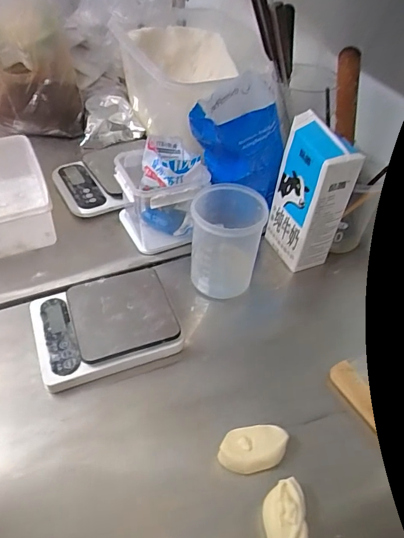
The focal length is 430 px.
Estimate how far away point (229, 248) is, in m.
0.546
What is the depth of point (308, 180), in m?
0.583
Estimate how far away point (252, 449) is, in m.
0.445
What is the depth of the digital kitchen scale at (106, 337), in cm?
54.8
